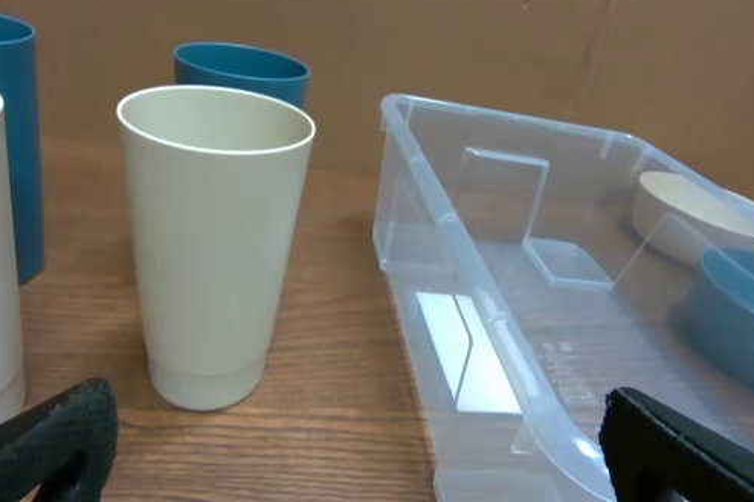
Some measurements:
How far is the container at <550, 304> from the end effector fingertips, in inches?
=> Around 15.4 in
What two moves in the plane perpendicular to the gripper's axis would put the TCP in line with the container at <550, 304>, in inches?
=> Right: 6.6 in; down: 7.3 in
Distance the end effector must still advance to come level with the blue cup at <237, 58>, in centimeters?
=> Around 30.0 cm
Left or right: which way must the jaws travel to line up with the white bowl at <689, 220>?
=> Right
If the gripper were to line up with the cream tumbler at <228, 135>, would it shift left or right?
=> Left
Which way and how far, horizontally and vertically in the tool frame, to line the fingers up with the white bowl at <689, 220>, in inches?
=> Right: 11.0 in; down: 4.2 in
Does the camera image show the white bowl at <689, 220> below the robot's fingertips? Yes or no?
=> No
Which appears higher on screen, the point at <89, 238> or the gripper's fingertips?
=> The point at <89, 238>
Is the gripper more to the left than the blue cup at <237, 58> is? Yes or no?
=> No
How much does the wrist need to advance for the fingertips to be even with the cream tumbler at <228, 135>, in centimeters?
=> Around 19.4 cm
